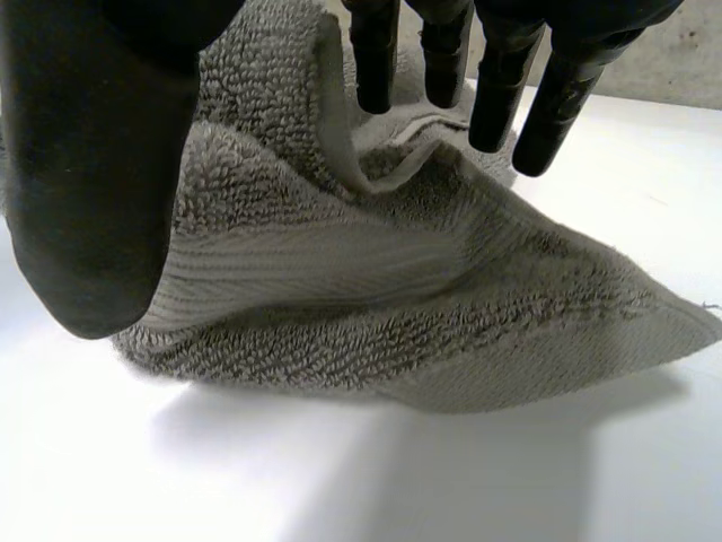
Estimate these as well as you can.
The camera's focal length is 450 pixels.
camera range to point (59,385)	0.144 meters.
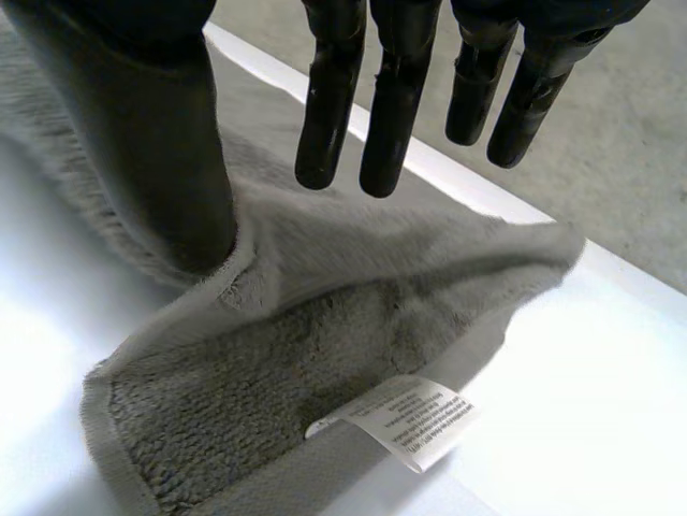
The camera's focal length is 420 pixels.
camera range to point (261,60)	0.707 meters.
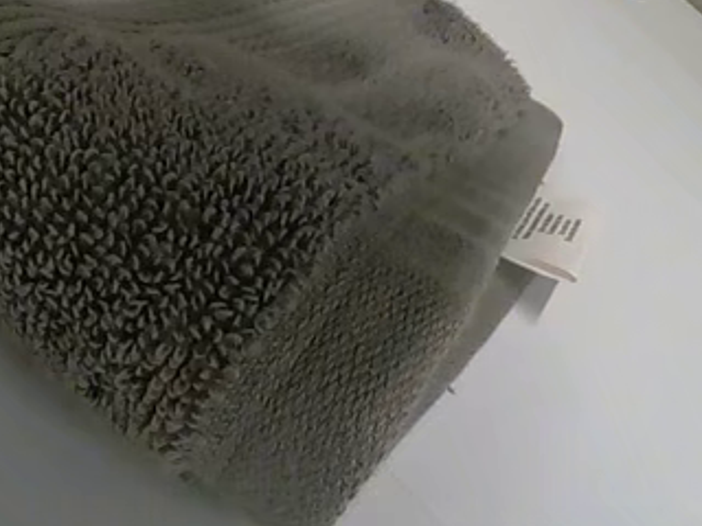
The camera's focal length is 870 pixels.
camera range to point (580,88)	0.347 meters.
